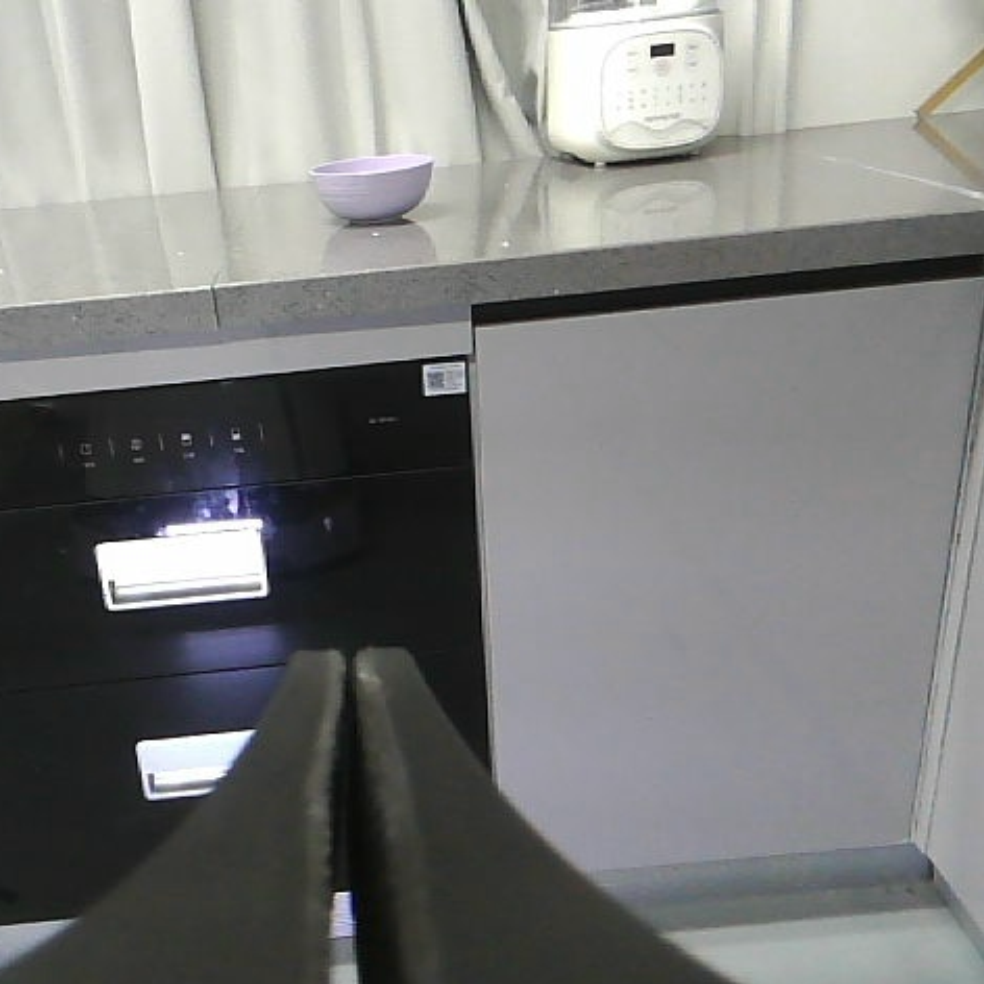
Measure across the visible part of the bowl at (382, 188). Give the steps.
Actual size ≈ 11.5 cm
Edges: (315, 188), (426, 188)
Size in pixels = 426 − 315 = 111 px
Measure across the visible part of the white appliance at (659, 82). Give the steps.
Actual size ≈ 21.6 cm
Edges: (547, 82), (722, 82)
Size in pixels = 722 − 547 = 175 px
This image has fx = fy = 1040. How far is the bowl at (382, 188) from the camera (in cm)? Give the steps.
Depth = focal length × actual size / size in pixels = 1040 × 11.5 / 111 = 107.7 cm
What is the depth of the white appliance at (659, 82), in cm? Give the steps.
Depth = focal length × actual size / size in pixels = 1040 × 21.6 / 175 = 128.4 cm
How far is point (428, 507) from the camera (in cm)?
100.9
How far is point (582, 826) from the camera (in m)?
1.172
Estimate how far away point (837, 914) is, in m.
1.228
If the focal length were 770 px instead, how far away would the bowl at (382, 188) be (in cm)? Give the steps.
Depth = focal length × actual size / size in pixels = 770 × 11.5 / 111 = 79.8 cm
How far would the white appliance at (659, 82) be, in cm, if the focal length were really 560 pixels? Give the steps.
Depth = focal length × actual size / size in pixels = 560 × 21.6 / 175 = 69.1 cm
